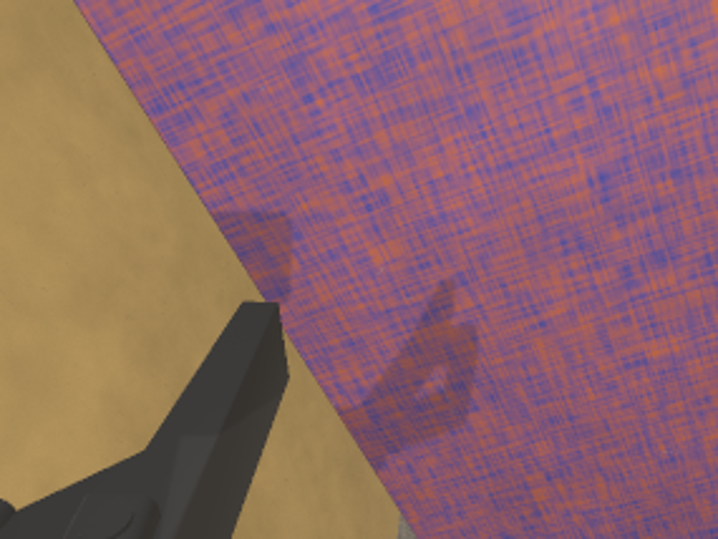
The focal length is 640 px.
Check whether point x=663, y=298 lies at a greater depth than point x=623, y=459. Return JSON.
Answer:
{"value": false}
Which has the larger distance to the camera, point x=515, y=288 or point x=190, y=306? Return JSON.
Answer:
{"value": "point x=190, y=306"}
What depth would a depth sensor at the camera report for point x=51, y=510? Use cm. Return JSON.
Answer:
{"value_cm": 6.8}
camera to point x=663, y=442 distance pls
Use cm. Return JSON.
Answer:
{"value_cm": 35.1}
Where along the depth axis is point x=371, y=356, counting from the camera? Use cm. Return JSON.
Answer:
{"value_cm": 35.2}
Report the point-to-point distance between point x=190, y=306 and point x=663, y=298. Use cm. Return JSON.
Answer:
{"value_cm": 30.9}
